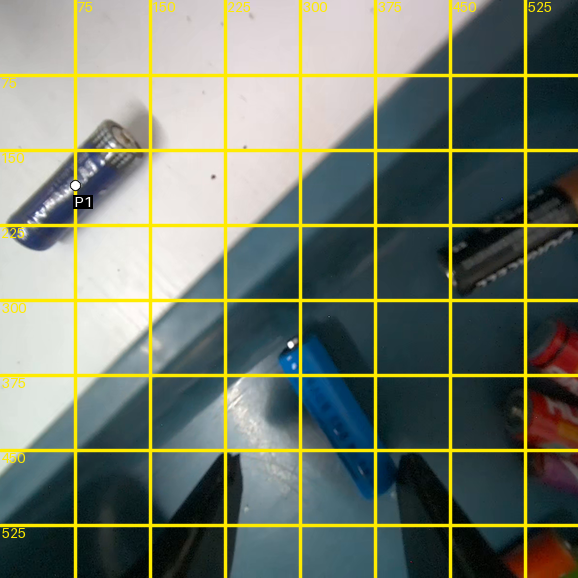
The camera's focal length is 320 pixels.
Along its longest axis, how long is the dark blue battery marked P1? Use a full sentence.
The true length of the dark blue battery marked P1, not its pixel size, is 4.8 centimeters.

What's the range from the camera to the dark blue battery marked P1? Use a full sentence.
The dark blue battery marked P1 sits 9.9 centimeters from the camera.

